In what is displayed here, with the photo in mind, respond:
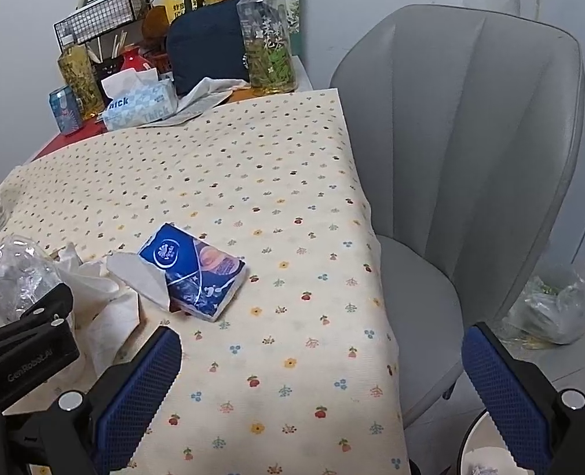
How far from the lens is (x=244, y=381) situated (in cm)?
20.9

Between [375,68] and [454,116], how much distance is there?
172 millimetres

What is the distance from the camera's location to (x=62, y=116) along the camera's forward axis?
2.191 feet

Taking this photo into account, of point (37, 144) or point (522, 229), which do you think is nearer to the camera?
point (522, 229)

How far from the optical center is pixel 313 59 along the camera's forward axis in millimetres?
962

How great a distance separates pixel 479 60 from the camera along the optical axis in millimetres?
454

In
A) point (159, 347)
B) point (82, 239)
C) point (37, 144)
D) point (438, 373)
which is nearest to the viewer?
point (159, 347)

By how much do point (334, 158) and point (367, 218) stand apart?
0.104 metres

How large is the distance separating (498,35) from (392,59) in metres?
0.204

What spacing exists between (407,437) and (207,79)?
37.73 inches

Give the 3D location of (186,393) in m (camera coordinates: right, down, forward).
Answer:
(-0.069, 0.099, 0.206)

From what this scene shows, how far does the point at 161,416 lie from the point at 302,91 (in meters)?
0.584

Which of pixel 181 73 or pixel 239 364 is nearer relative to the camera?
pixel 239 364

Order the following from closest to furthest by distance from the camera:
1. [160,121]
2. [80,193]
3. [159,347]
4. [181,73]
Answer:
[159,347] < [80,193] < [160,121] < [181,73]

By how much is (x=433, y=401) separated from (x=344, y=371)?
35.4cm

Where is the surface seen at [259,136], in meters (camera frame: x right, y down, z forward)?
(-0.047, -0.137, 0.474)

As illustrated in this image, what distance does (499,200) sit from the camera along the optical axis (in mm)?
441

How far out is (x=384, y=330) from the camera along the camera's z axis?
0.231 metres

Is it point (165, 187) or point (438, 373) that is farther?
point (438, 373)

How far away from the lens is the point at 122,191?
1.386 feet

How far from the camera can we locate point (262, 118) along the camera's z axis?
0.515 meters

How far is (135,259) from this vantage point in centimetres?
21.7

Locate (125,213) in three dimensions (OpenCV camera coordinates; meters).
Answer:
(-0.193, -0.026, 0.378)
